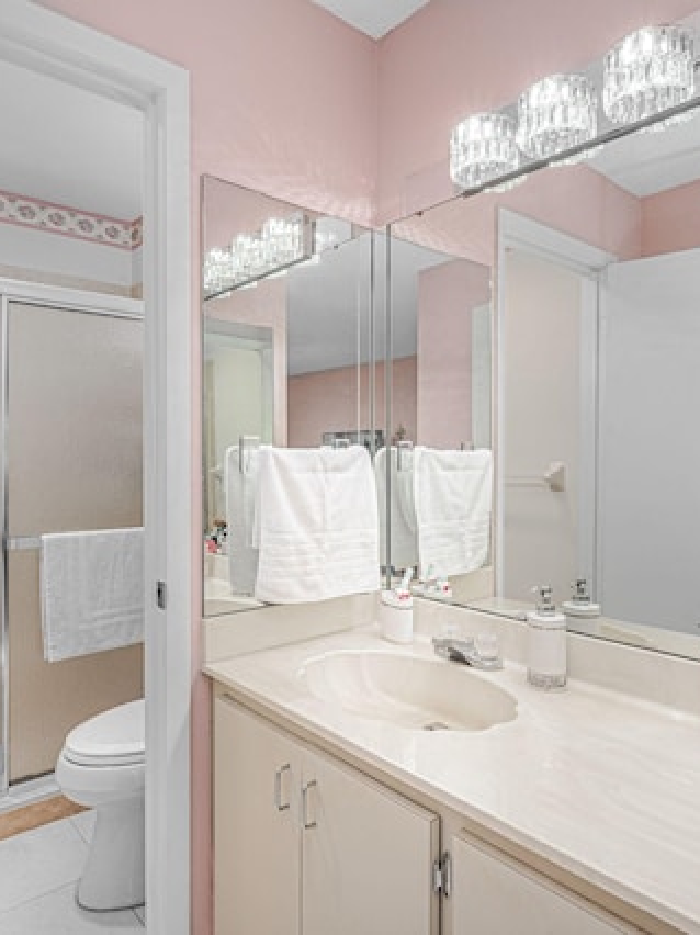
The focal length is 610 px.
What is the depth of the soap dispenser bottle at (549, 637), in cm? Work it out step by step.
Endpoints: (547, 585), (546, 688)
Real size ≈ 20.0 cm
Size in the image = √((547 − 546)² + (688 − 585)²) = 103 px
Distance = focal length × real size ÷ size in the image = 610 × 20.0 ÷ 103 = 118.4 cm
